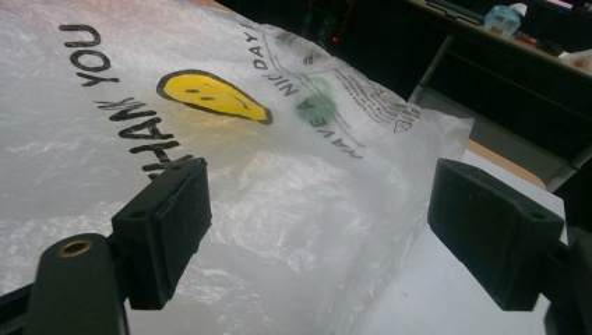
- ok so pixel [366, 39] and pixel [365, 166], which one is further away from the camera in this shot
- pixel [366, 39]
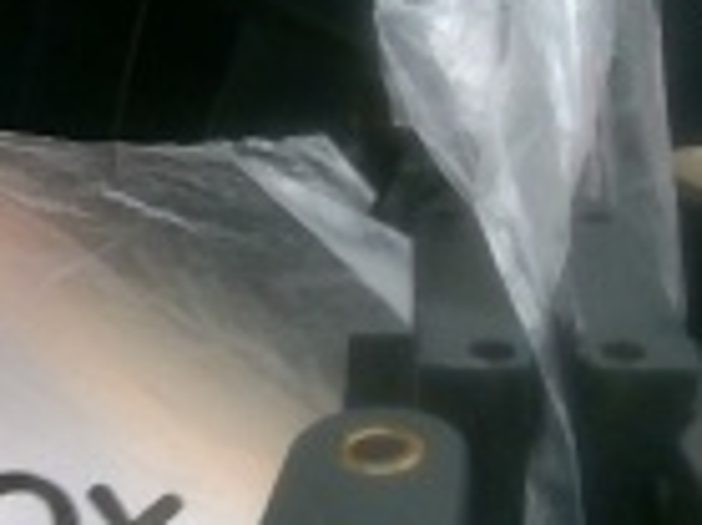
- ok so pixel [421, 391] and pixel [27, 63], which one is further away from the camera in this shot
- pixel [27, 63]
